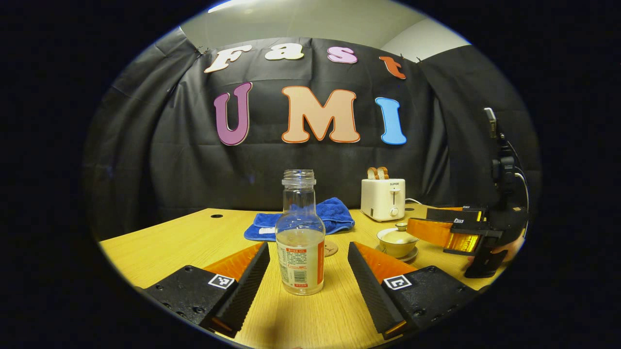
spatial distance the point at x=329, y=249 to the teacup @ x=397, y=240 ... 14.1 cm
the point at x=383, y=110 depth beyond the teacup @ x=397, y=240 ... 45.0 cm
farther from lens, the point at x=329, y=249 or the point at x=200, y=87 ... the point at x=200, y=87
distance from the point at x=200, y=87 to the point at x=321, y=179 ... 93.6 cm
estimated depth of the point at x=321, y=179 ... 65.3 cm
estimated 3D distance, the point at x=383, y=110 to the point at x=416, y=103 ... 29.3 cm
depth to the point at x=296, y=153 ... 64.3 cm
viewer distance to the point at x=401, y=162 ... 66.5 cm
